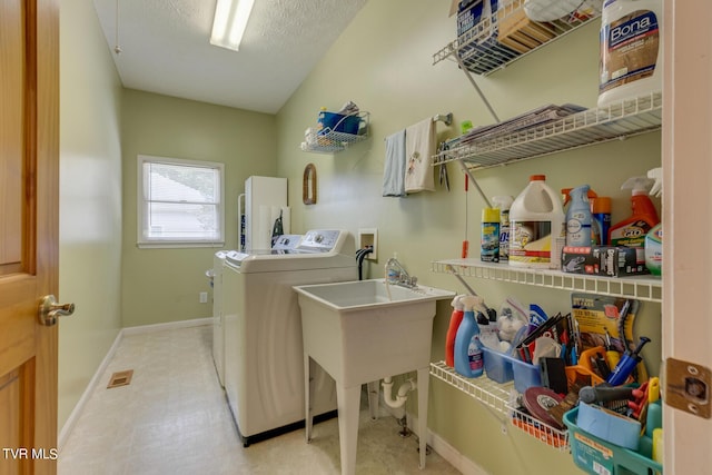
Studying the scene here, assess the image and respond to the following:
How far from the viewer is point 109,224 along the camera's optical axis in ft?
9.68

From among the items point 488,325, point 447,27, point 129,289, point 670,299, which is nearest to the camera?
point 670,299

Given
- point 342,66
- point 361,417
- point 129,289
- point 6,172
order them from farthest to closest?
point 129,289
point 342,66
point 361,417
point 6,172

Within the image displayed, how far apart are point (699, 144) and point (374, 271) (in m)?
1.85

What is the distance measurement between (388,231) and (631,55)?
1.45 m

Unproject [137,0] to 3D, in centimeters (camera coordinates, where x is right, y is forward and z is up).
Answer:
(-157, 226, 170)

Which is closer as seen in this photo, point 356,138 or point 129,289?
point 356,138

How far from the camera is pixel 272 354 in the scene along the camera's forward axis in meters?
1.77

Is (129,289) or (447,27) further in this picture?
(129,289)

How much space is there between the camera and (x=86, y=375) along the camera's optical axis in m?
2.21

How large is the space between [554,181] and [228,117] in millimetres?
4045

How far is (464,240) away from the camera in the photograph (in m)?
1.47

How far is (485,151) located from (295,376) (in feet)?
5.13

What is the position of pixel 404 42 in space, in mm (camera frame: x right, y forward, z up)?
(288, 1879, 1158)

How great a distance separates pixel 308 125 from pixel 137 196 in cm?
224

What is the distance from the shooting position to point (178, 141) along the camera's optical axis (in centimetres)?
386

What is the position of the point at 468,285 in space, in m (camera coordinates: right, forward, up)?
(0.53, 1.47, -0.22)

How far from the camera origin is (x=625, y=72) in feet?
2.30

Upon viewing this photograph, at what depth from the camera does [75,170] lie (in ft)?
6.49

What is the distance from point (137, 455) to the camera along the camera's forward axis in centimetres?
166

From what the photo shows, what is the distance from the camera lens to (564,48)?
109 cm

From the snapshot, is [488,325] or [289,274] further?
[289,274]

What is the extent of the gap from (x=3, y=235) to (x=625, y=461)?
1.45 meters
